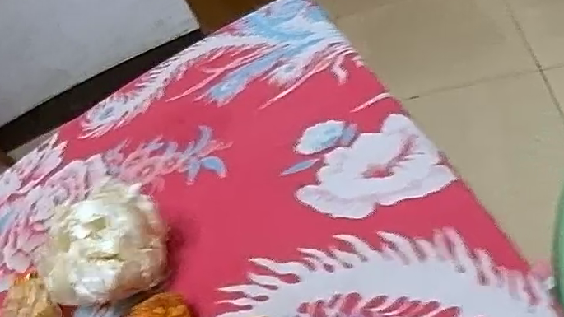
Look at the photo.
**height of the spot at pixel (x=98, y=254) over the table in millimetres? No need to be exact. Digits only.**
37

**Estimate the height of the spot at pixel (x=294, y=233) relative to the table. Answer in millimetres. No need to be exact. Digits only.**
0

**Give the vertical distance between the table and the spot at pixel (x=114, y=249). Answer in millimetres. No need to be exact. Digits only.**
35

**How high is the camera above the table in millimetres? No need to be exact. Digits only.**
159

